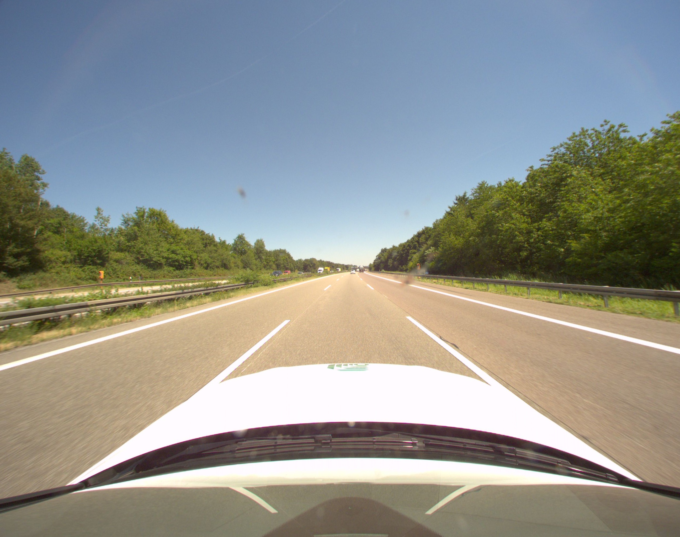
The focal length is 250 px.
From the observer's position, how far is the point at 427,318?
7.70 m

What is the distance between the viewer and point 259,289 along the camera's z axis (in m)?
20.3

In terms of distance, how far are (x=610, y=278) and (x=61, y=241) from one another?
5830 cm

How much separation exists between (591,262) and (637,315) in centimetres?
816

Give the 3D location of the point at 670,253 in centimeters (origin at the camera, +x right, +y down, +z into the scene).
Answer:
(1404, -59, 1096)

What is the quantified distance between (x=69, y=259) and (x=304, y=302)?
3517cm

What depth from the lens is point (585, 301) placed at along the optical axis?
34.3ft

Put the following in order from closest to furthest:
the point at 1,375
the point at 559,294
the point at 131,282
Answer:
the point at 1,375 → the point at 559,294 → the point at 131,282

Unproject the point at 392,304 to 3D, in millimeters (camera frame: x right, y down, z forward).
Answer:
(2063, 1587, 11075)

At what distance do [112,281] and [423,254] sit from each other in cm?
5208

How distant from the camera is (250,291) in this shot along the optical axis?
1829cm

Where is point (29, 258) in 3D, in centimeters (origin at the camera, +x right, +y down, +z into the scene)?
(-3233, -89, 2609)

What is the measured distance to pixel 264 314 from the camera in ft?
29.2

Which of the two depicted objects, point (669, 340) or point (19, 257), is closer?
point (669, 340)

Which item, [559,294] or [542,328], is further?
[559,294]

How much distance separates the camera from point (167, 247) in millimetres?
45467

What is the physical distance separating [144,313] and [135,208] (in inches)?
2003

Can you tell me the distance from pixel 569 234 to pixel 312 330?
21.3m

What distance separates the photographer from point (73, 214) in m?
53.7

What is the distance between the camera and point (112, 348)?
5.21 m

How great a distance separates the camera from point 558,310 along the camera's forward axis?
881 centimetres

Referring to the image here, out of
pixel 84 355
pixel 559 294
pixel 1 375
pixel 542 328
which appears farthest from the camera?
pixel 559 294

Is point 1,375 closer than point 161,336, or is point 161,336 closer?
point 1,375
